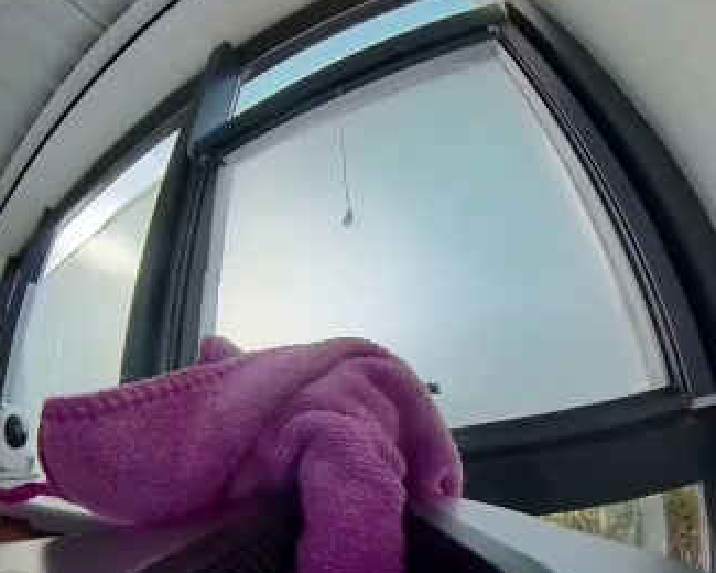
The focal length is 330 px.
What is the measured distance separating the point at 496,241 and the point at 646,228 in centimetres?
21.2

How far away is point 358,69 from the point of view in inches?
29.04

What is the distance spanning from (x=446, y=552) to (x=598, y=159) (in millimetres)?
547

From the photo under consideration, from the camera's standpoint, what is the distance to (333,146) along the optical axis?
766 mm

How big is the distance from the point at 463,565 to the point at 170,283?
0.78 m

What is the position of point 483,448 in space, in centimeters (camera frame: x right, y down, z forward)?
(14.3, 17.9, 33.4)

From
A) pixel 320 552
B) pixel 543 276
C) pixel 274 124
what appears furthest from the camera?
pixel 274 124

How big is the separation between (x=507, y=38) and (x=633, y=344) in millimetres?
674

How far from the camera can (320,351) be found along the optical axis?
9.8cm

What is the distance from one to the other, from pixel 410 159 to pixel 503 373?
44.3 centimetres

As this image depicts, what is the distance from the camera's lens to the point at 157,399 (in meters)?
0.08

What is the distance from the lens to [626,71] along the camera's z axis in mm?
379

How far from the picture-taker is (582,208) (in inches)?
17.92

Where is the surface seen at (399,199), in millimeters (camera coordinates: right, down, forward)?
(77, -162, 615)

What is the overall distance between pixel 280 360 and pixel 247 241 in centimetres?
70.5

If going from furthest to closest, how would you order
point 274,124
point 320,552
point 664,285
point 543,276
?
point 274,124 → point 543,276 → point 664,285 → point 320,552

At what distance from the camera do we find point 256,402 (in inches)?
3.51

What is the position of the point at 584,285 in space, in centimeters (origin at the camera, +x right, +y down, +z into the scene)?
(31.2, -0.9, 41.1)

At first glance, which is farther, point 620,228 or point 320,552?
point 620,228

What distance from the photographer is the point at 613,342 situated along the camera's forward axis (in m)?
0.36

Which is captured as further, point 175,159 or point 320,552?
point 175,159

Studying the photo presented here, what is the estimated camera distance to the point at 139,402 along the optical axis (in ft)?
0.26

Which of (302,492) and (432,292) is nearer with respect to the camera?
(302,492)
